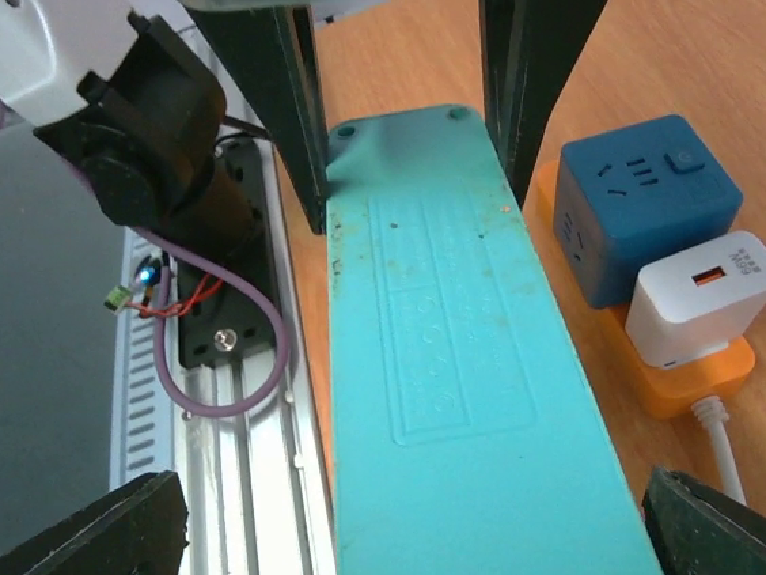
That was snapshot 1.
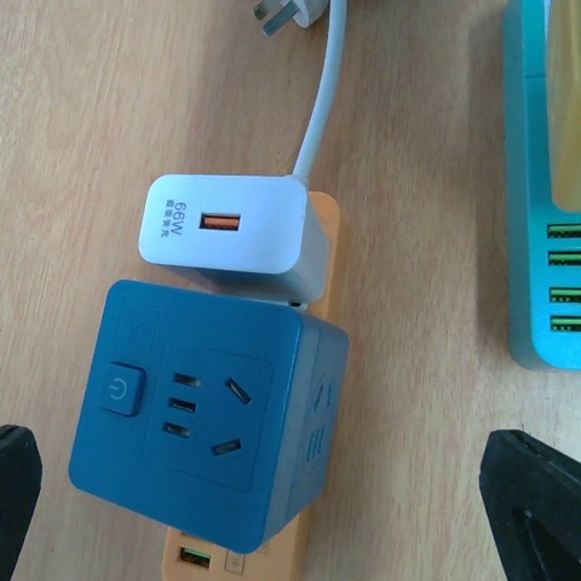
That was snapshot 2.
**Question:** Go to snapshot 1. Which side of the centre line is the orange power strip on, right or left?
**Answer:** Right

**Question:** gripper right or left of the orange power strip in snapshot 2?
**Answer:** Right

